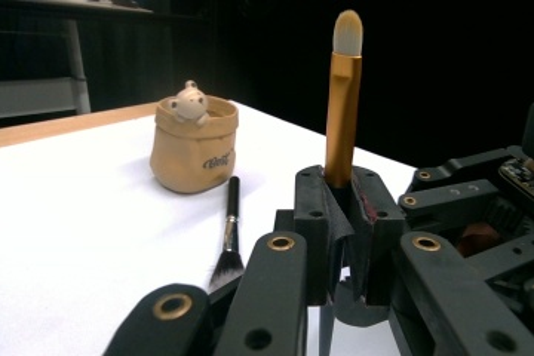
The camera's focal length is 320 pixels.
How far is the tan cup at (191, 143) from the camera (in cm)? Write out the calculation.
Actual span ≈ 7.3 cm
Endpoints: (154, 141), (233, 147)
Apparent span = √((233 − 154)² + (147 − 141)²) = 79 px
Depth = focal length × actual span / apparent span = 320 × 7.3 / 79 = 29.6 cm
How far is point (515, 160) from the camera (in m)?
0.155
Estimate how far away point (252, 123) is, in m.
0.522
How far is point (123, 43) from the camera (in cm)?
174.0
